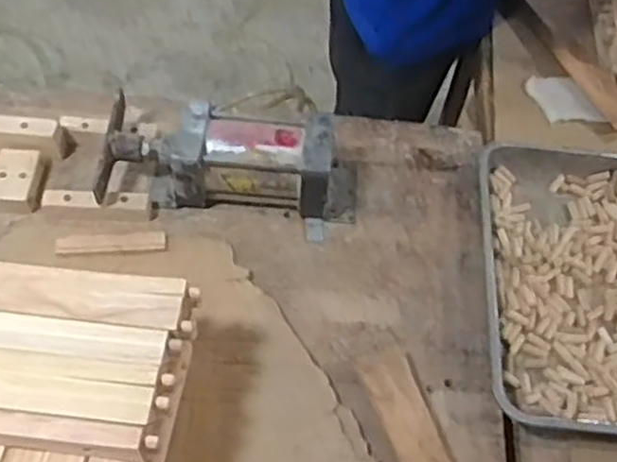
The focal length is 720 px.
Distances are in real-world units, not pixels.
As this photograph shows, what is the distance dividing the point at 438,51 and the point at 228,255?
0.504 m

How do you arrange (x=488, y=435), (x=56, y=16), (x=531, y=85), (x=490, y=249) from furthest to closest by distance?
1. (x=56, y=16)
2. (x=531, y=85)
3. (x=490, y=249)
4. (x=488, y=435)

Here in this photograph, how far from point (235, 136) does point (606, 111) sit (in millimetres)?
548

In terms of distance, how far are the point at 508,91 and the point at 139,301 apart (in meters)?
0.677

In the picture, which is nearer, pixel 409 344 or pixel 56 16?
pixel 409 344

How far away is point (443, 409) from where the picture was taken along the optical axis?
0.789 meters

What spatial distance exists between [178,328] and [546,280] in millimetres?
474

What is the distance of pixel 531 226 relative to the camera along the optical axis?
0.926 metres

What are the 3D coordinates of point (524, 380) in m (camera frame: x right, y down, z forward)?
(0.246, 0.170, 0.810)

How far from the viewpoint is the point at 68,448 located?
59.6cm

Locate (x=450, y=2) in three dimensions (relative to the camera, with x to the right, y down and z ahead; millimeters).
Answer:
(209, -335, 1069)

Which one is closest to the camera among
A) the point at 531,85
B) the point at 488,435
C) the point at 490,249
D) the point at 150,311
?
the point at 150,311

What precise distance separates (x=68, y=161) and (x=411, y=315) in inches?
19.04

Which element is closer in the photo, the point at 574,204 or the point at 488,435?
the point at 488,435

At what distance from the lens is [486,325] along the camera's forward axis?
0.832 meters

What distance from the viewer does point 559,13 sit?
4.097 ft

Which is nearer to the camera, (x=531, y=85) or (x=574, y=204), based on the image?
(x=574, y=204)

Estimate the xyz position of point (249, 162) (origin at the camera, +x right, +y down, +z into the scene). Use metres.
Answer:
(-0.069, -0.081, 0.856)

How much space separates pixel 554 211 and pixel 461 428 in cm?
34.3

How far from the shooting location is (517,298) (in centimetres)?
86.1

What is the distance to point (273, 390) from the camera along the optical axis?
2.547 ft

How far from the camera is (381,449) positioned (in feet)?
2.459

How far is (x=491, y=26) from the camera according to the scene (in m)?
1.158
